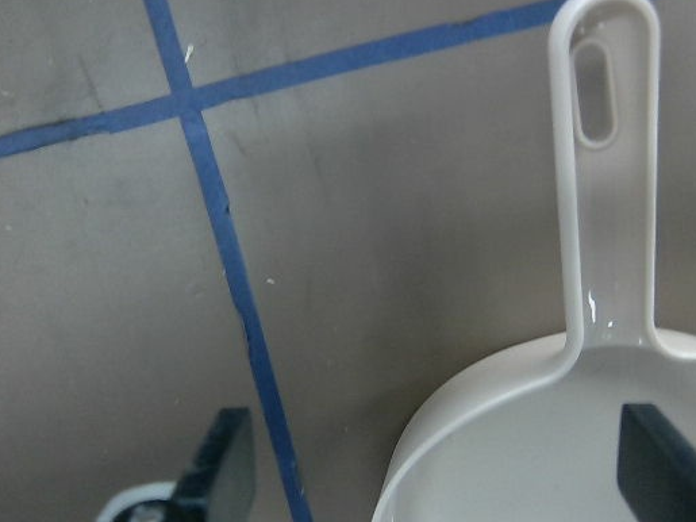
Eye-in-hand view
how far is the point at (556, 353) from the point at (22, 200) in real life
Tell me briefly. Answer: Around 26 centimeters, point to point.
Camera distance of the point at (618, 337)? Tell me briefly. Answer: Close to 29 centimeters.
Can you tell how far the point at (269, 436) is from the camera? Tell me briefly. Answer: 31 centimeters.
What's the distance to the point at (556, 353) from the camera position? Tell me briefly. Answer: Somewhere near 29 centimeters.
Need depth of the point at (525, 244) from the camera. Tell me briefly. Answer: About 29 centimeters.
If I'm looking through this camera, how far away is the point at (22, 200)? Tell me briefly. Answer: I'd estimate 30 centimeters.
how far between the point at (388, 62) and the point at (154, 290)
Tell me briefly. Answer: Just about 15 centimeters.
